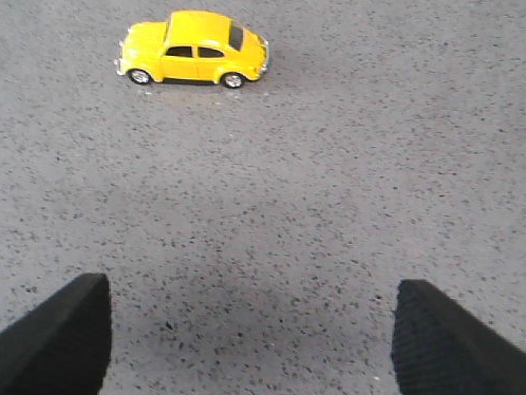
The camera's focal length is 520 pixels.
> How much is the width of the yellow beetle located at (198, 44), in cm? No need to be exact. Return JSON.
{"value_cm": 5}
